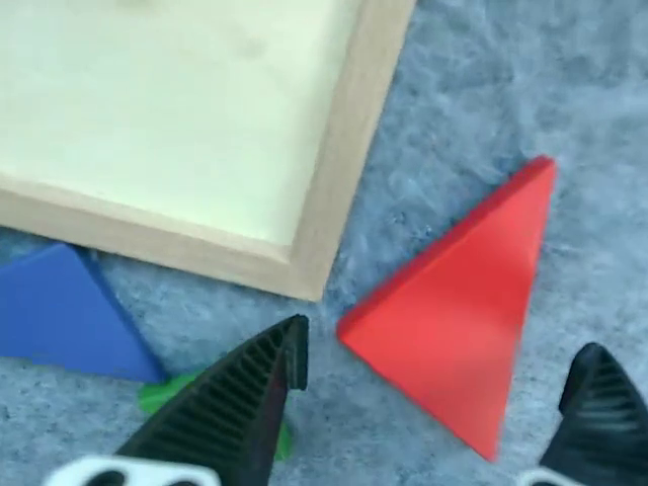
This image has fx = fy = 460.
**Question:** Answer this for the image: pixel [177, 454] closer to the camera than pixel [622, 173]?
A) Yes
B) No
**Answer:** A) Yes

**Question:** I want to know how far the red triangle at [460, 303] is from the camera.
A) 0.037 m
B) 0.113 m
C) 0.065 m
D) 0.021 m
**Answer:** B) 0.113 m

**Question:** From this vantage point, how far off is pixel [347, 118]?
A) 0.096 m
B) 0.055 m
**Answer:** A) 0.096 m

